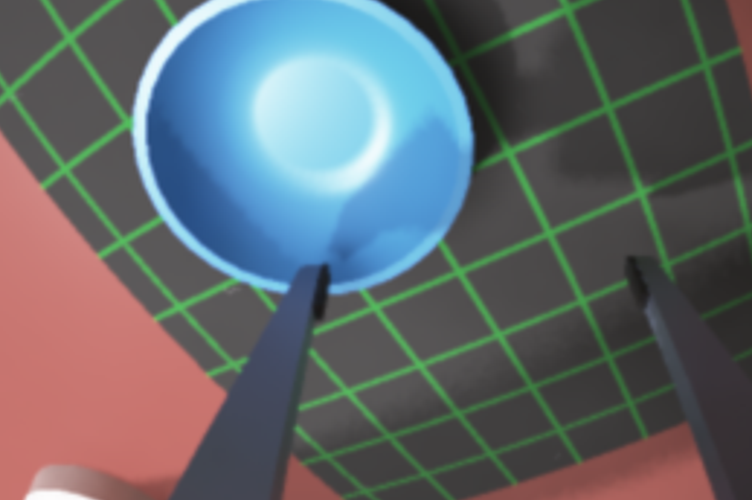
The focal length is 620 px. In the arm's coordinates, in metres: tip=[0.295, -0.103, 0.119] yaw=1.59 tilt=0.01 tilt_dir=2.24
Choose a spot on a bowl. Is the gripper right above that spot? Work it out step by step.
Bowl: pixel (303, 135)
Where the gripper would land: (472, 212)
Gap right in the picture: about -0.047 m
Gap up in the picture: about 0.030 m
Picture right, in the arm's axes = (cos(yaw), sin(yaw)) = (cos(1.59), sin(1.59)) = (-0.019, 1.000)
Picture up, in the arm's axes = (-sin(yaw), cos(yaw)) = (-1.000, -0.019)
Move = gap right * picture right + gap up * picture up = -0.047 * (-0.019, 1.000) + 0.030 * (-1.000, -0.019) = (-0.029, -0.048) m
New position = tip + move = (0.295, -0.103) + (-0.029, -0.048) = (0.266, -0.151) m
Length of the move = sqrt((-0.029)^2 + (-0.048)^2) = 0.056 m
Lined up (within 0.02 m)? 0.056 >= 0.02, so no
